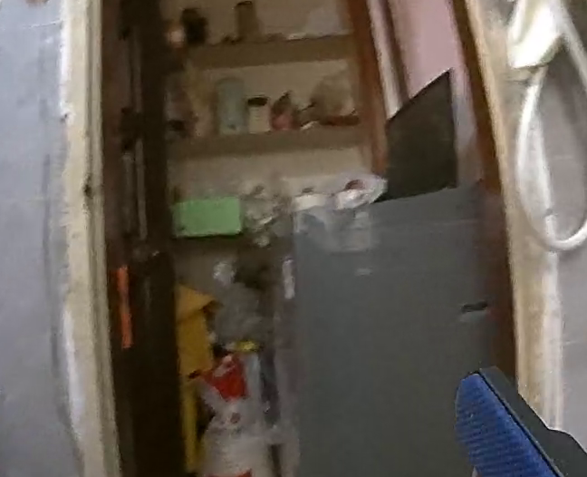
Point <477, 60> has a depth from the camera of 93.3 cm.
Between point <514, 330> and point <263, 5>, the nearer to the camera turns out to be point <514, 330>.
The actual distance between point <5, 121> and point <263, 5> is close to 166.3 cm.
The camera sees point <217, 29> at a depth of 218.9 cm.
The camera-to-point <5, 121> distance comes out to 79.5 cm.
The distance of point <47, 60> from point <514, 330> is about 89.8 cm.
